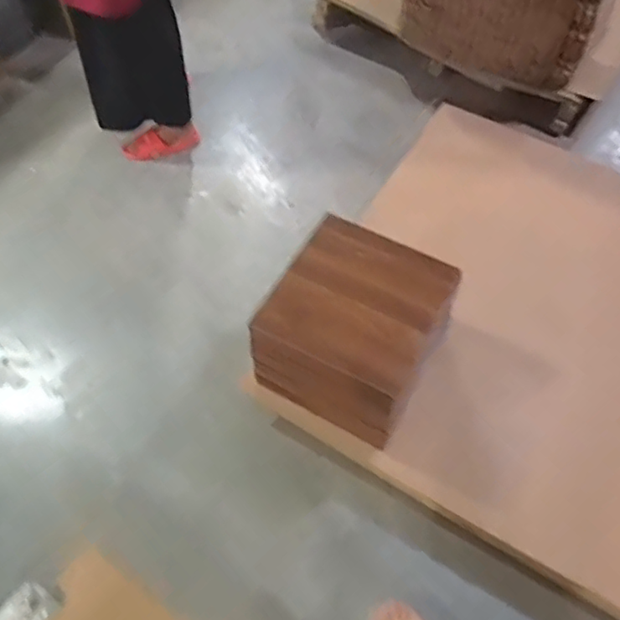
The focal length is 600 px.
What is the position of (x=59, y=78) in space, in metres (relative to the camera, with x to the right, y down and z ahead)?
(-0.853, -0.790, 2.063)

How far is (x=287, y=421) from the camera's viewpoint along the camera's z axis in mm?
1445

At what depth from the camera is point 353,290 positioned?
48.81 inches

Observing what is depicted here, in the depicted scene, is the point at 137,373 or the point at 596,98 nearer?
the point at 137,373

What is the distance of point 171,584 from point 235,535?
15.0 centimetres

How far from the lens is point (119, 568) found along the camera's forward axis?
3.806 feet

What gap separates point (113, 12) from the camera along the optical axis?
153.7 centimetres

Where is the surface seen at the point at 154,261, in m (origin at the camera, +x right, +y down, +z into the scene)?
(-0.444, -0.138, 1.729)

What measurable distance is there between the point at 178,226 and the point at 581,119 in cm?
147.0

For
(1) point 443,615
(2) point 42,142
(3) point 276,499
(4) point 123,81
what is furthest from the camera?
(2) point 42,142

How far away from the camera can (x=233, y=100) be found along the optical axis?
213.5 centimetres

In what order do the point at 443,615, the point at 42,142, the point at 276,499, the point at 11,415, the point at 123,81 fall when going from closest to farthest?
the point at 443,615, the point at 276,499, the point at 11,415, the point at 123,81, the point at 42,142

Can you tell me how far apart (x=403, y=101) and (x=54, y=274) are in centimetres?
134.3

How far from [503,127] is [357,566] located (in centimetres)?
147.0

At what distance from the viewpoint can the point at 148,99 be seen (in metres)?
1.800

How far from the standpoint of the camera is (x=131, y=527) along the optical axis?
3.934 feet

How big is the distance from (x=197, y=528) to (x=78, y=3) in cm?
131.1

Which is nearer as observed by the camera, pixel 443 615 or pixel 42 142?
pixel 443 615

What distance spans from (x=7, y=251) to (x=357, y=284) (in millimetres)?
1126

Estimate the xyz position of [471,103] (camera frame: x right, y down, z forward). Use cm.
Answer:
(61.4, -78.6, 230.3)

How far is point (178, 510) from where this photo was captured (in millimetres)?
1232

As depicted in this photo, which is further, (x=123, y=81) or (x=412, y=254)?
(x=123, y=81)

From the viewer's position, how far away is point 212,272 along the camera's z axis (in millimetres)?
1668
